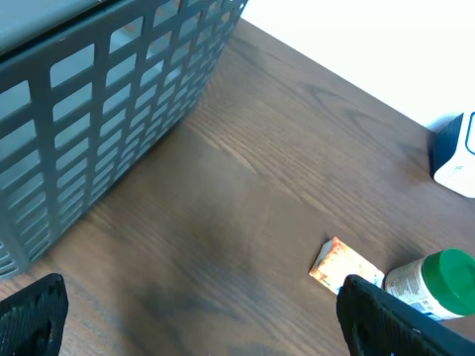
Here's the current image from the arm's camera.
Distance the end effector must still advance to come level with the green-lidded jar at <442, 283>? Around 17.5cm.
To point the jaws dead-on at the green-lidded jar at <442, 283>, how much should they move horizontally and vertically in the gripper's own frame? 24.8cm right; 16.8cm down.
